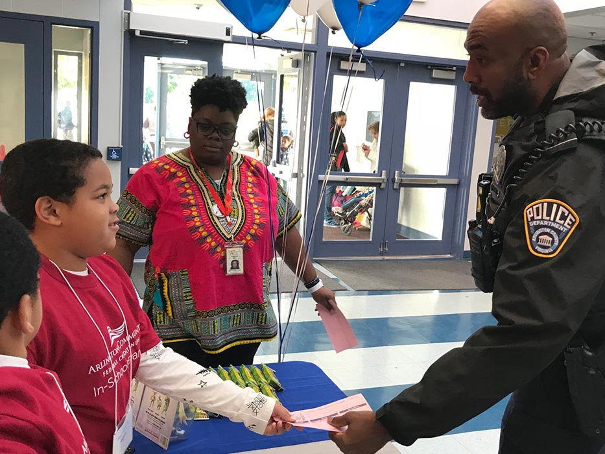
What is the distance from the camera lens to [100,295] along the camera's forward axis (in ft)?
4.01

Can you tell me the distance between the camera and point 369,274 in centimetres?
591

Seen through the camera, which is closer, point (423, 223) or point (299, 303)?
point (299, 303)

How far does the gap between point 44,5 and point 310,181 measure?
2943 mm

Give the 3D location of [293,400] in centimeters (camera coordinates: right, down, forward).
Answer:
(-3, 52, 166)

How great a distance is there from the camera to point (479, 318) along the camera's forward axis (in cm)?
482

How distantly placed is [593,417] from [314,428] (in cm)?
65

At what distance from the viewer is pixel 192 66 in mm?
5455

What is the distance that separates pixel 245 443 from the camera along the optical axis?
4.65 feet

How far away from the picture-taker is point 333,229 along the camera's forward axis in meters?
6.47

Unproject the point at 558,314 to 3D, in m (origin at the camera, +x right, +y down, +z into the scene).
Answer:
(0.51, 0.18, 1.10)

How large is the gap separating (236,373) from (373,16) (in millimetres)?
1594

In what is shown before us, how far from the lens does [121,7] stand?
4.98 m

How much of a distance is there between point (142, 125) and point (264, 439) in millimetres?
4478

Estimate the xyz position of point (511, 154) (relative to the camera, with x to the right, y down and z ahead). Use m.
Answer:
(0.47, -0.16, 1.25)

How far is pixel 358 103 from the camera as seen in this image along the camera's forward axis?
20.5 feet

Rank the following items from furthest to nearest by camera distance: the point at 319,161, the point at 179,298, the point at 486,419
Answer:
the point at 319,161, the point at 486,419, the point at 179,298

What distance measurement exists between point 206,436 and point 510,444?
0.78 m

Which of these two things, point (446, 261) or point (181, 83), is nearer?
point (181, 83)

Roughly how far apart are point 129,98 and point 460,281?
12.6 ft

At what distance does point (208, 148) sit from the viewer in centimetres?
197

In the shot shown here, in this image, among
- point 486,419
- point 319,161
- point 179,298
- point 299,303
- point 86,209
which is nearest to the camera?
point 86,209

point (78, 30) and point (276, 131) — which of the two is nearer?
point (78, 30)
